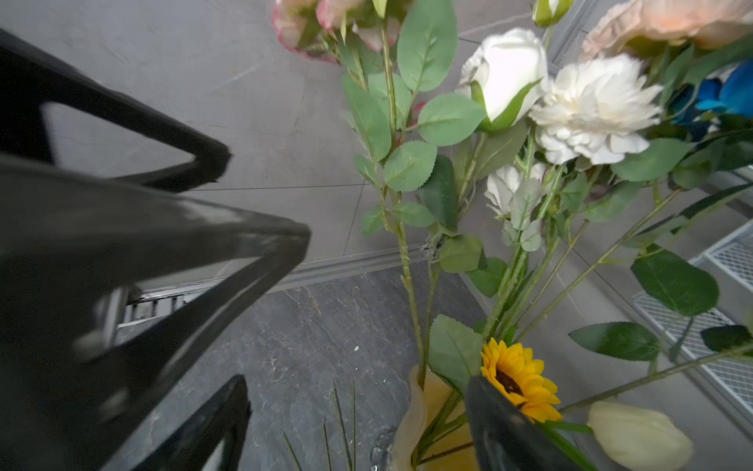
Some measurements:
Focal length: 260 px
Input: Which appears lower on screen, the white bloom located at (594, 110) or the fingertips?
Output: the fingertips
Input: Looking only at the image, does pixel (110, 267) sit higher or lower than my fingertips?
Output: higher
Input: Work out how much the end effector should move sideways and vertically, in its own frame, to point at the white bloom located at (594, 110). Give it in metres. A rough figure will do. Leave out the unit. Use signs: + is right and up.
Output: [0.14, 0.08]
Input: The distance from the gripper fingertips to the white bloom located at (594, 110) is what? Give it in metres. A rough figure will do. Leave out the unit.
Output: 0.20
